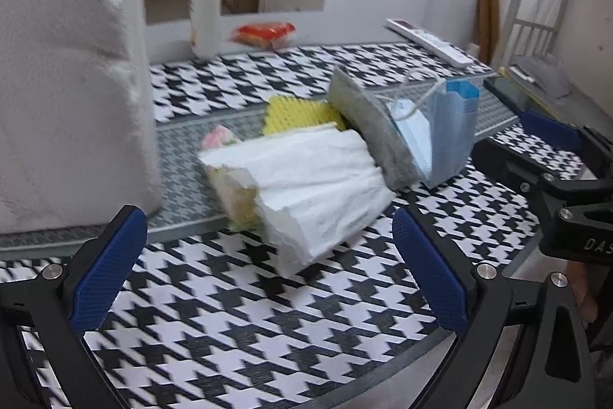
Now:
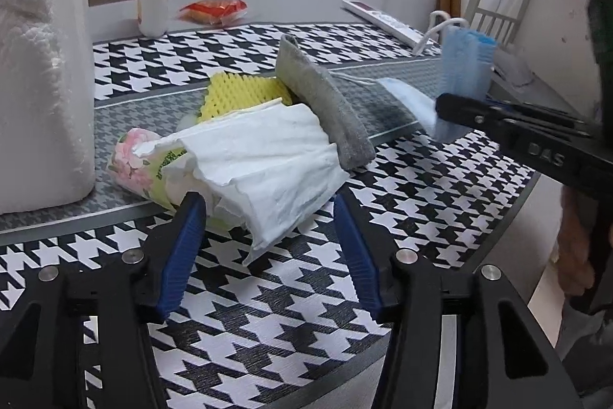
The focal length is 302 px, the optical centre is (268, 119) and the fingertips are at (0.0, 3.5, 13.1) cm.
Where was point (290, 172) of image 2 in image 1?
[335, 198]
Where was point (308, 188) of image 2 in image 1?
[353, 210]
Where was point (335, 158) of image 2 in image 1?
[380, 181]
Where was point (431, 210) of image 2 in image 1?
[467, 227]
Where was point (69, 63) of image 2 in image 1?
[142, 94]
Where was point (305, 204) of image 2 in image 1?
[351, 224]
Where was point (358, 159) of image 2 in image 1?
[403, 180]
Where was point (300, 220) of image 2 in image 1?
[347, 237]
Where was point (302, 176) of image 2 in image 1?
[345, 200]
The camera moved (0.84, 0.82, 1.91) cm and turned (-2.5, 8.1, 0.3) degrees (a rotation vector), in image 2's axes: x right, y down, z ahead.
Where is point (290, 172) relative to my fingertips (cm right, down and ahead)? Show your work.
Match in image 1: (335, 198)
Lens distortion: too large to triangulate
Depth ≈ 13.3 cm
Right of the camera = (x - centre x) * depth / focal length = (290 - 268) * 13.3 / 302 = 1.0 cm
Down from the camera = (y - centre y) * depth / focal length = (172 - 119) * 13.3 / 302 = 2.3 cm
Offset = (right, down, depth) - fingertips = (1.0, 2.3, 13.3) - (0.0, 3.5, 13.1) = (1.0, -1.2, 0.2) cm
If I closed now, would that point be between the fingertips? maybe
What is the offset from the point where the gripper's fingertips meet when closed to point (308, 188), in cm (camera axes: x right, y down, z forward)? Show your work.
Match in image 1: (353, 210)
Lens distortion: small
Without the rotation = (353, 210) rotated by (2.5, -8.1, -0.3) degrees = (308, 193)
Parallax in y = 193 - 188 = 5 px, too small to triangulate
Depth ≈ 14.3 cm
Right of the camera = (x - centre x) * depth / focal length = (308 - 268) * 14.3 / 302 = 1.9 cm
Down from the camera = (y - centre y) * depth / focal length = (188 - 119) * 14.3 / 302 = 3.3 cm
Offset = (right, down, depth) - fingertips = (1.9, 3.3, 14.3) - (0.0, 3.5, 13.1) = (1.9, -0.2, 1.2) cm
If I closed now, would that point be between the fingertips? maybe
